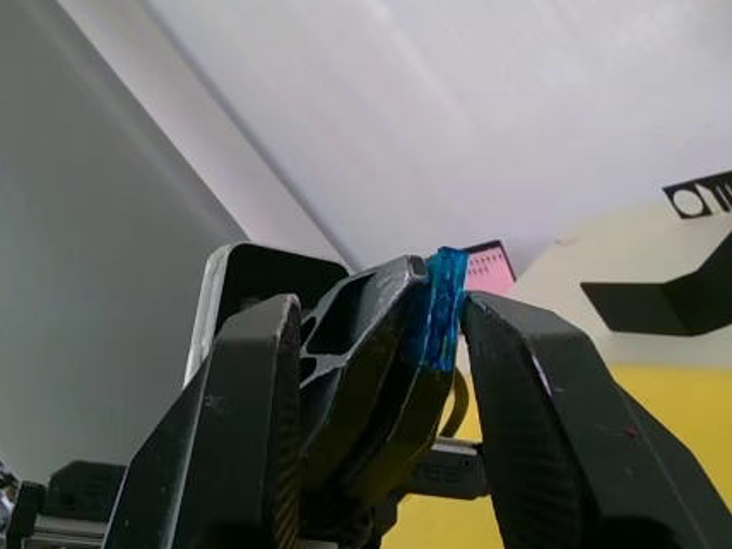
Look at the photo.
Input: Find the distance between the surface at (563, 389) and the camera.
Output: 7.1 centimetres
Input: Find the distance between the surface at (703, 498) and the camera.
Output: 6.5 centimetres
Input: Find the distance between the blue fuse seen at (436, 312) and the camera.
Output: 10.1 centimetres
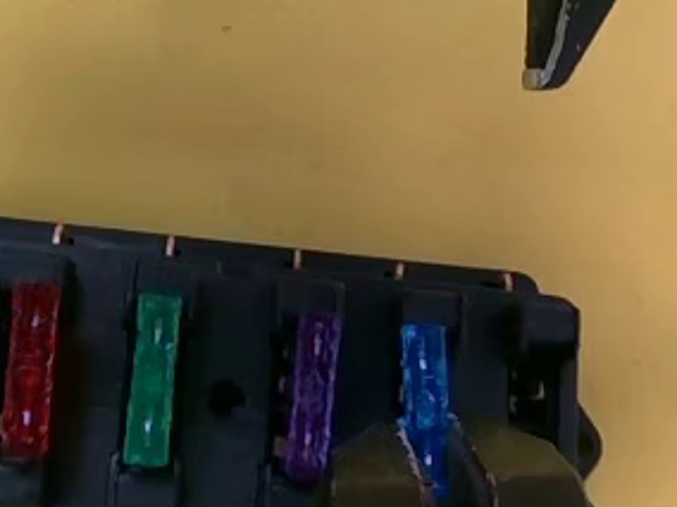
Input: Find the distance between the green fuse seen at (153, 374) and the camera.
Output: 11.3 centimetres
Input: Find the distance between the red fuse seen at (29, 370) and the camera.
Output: 11.1 centimetres
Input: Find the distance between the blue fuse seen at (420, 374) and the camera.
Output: 10.9 centimetres
